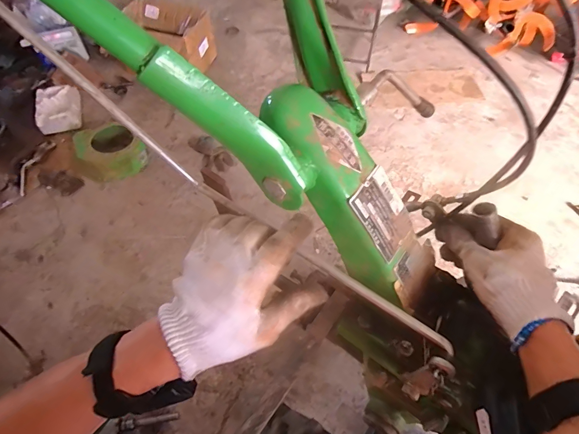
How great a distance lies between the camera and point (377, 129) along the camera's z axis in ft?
4.412

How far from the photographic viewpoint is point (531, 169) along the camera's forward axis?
1.269m

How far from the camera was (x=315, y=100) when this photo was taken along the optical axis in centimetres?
32.5

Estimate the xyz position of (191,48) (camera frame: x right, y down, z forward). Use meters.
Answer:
(-0.342, -0.589, 1.256)

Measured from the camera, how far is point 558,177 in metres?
1.293

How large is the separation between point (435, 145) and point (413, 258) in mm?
1105

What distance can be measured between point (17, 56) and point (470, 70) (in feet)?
5.851

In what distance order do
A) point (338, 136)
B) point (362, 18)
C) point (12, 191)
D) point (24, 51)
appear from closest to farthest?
point (338, 136) < point (12, 191) < point (24, 51) < point (362, 18)

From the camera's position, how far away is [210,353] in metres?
0.316

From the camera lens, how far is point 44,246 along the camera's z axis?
39.83 inches

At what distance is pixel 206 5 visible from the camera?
165.6 cm

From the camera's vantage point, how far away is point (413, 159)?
1321 mm

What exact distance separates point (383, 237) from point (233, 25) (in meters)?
1.555

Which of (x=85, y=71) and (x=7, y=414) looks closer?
(x=7, y=414)

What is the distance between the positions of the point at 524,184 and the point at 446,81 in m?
0.600

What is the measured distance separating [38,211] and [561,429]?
125.5cm

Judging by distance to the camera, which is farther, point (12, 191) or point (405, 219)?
point (12, 191)

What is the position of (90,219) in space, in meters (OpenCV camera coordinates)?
(-0.583, 0.008, 1.055)

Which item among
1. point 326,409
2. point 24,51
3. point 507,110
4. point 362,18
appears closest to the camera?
point 326,409

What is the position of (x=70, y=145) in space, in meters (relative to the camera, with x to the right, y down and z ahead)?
(-0.690, -0.225, 1.135)

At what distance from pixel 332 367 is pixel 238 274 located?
0.680m

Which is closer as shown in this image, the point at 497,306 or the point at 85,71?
the point at 497,306

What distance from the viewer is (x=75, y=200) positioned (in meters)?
1.089
